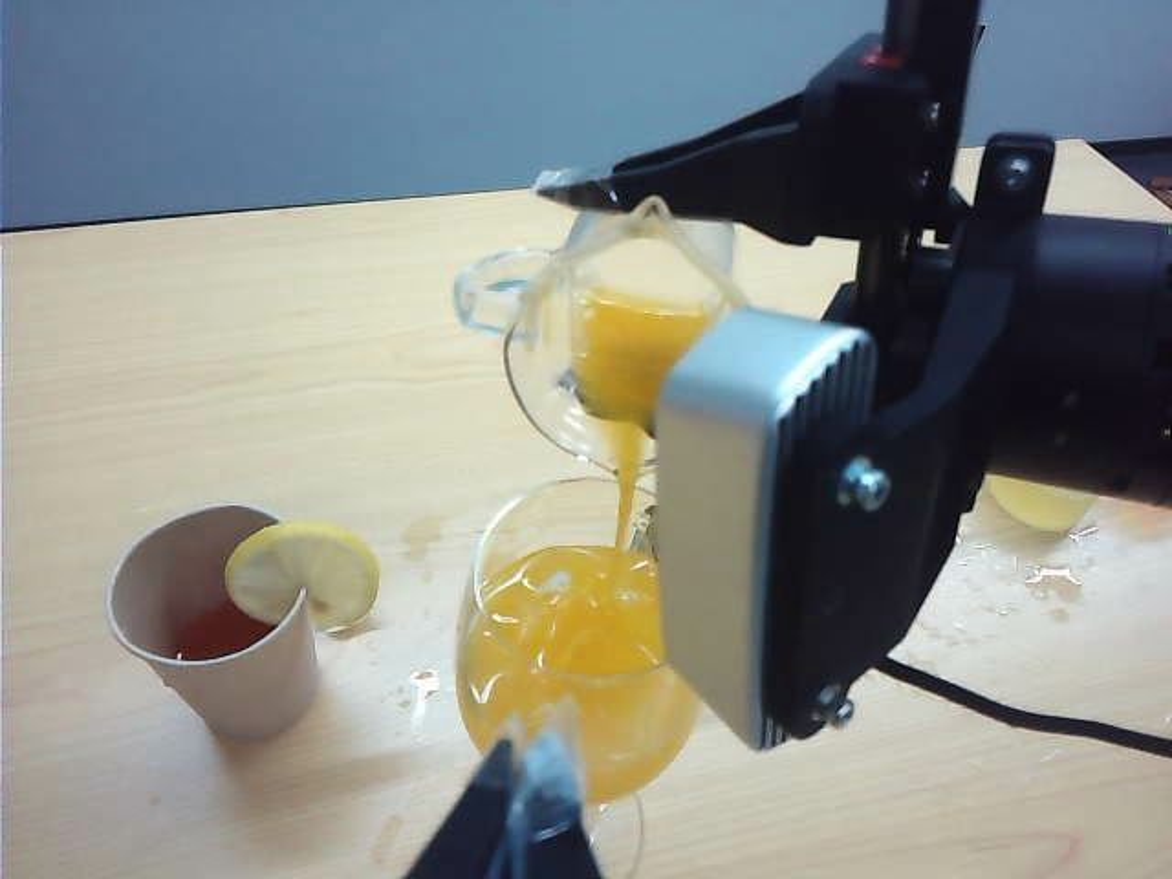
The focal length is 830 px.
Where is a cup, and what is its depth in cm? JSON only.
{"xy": [612, 339], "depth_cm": 19.9}
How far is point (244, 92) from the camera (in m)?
1.60
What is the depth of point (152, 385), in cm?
52.6
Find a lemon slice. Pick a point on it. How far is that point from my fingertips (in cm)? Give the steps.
Where the fingertips would meet: at (520, 775), depth ≈ 9.5 cm
Lemon slice: at (303, 570), depth ≈ 33.1 cm
Forward = object depth − fingertip depth = 33.1 − 9.5 = 23.6 cm
Right of the fingertips ≈ -10.9 cm
Down from the fingertips ≈ 1.3 cm
Distance = √(forward² + right² + down²) = √(23.6² + (-10.9)² + 1.3²) = 26.0 cm
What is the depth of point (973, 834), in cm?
37.9
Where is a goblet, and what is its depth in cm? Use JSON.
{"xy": [577, 632], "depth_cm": 24.1}
